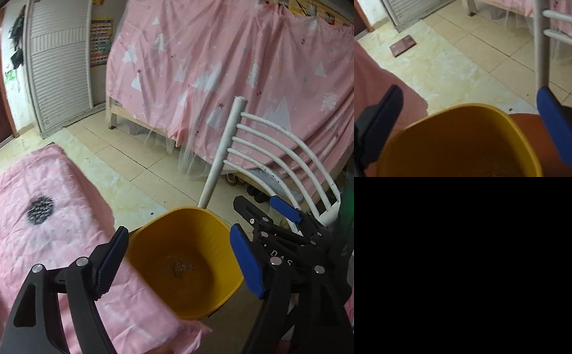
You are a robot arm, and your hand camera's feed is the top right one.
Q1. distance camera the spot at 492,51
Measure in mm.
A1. 1345 millimetres

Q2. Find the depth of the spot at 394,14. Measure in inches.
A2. 75.8 inches

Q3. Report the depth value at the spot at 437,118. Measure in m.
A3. 0.310 metres

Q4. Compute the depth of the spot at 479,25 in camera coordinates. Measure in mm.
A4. 1615 millimetres

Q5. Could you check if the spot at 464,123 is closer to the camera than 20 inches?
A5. yes

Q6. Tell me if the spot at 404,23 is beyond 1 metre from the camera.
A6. yes

